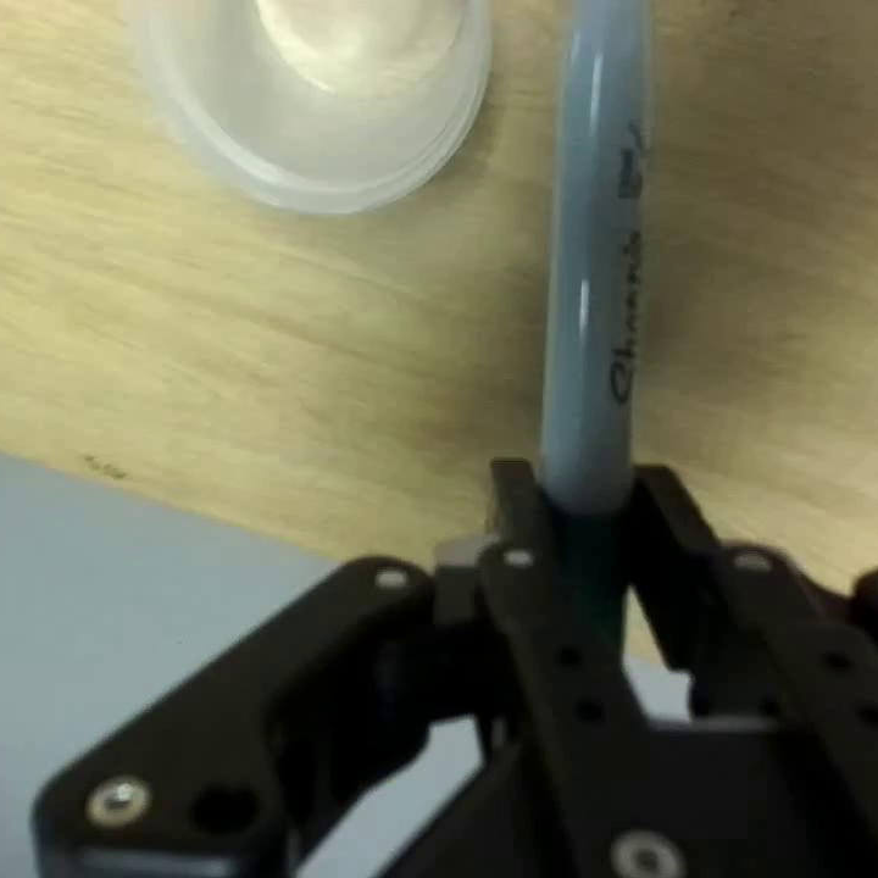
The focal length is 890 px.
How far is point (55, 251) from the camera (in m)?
0.43
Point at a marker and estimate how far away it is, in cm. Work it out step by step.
Pixel: (594, 256)
Opposite edges: (551, 254), (639, 259)
Size in the image = √((639 - 551)² + (259 - 254)²) = 88 px
Real size ≈ 1.4 cm
Depth = focal length × real size / size in the image = 890 × 1.4 / 88 = 14.2 cm
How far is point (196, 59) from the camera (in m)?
0.32
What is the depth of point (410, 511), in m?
0.49
